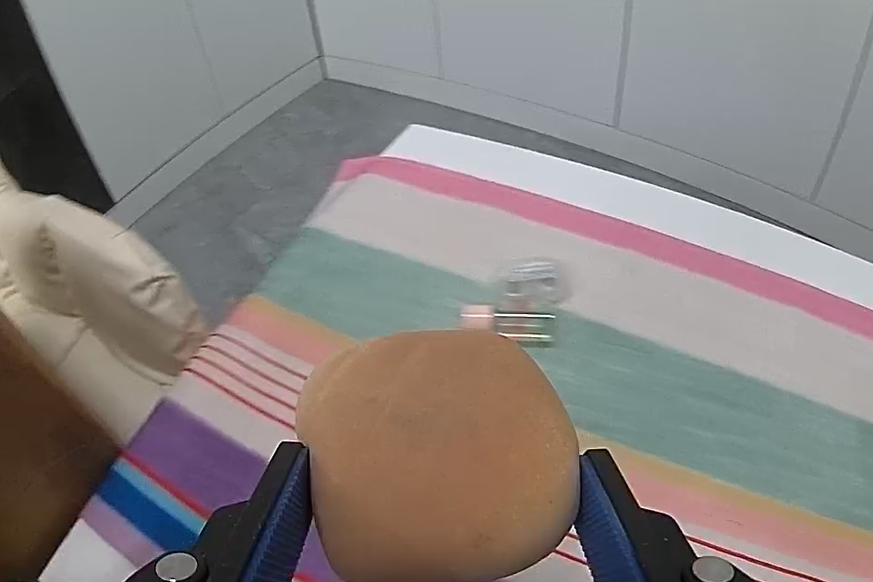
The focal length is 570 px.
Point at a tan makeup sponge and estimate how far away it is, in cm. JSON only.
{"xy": [442, 444], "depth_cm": 10.9}
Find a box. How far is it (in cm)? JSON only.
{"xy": [11, 486], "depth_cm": 27.0}
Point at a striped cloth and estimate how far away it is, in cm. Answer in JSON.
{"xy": [766, 411], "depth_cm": 33.4}
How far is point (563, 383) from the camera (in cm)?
36.5
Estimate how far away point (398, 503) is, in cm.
10.3
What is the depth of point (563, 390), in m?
0.362
